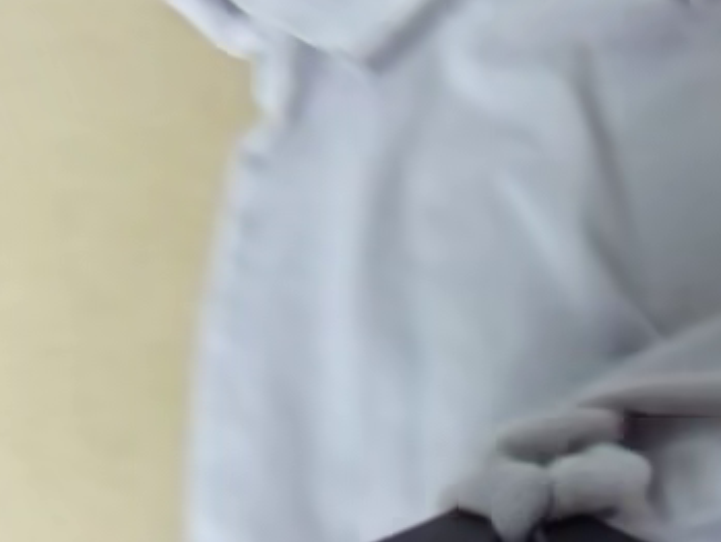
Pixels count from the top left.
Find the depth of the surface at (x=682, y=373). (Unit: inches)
7.7 inches
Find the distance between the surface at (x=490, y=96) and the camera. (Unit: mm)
256 millimeters
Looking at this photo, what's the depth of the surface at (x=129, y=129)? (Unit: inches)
10.7 inches
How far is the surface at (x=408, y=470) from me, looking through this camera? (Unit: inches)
8.1 inches
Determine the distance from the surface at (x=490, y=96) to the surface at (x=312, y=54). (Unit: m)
0.074 meters
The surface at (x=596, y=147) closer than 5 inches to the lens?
no
